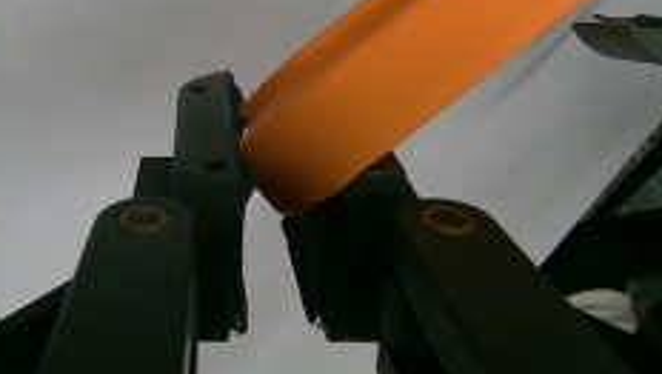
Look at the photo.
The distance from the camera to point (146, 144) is 229 mm.
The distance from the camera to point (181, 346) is 56 mm.
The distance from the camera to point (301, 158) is 87 mm.
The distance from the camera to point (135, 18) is 226 mm.
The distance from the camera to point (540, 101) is 333 mm.
